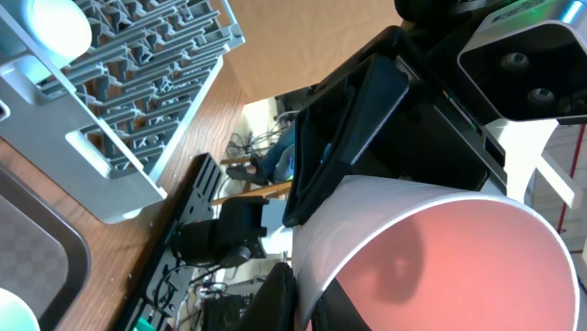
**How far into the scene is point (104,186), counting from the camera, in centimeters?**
Approx. 34.2 cm

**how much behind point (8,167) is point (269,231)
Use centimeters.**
Approx. 9.9 cm

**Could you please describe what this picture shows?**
A black gripper holds a cup with a pink inside above a wooden table, with a grey rack and a dark tray nearby and a cluttered room behind.

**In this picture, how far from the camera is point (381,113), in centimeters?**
Approx. 12.6 cm

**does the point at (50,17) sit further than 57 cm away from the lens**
No

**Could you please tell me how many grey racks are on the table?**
One grey rack

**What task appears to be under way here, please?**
Moving a cup, perhaps to or from a rack

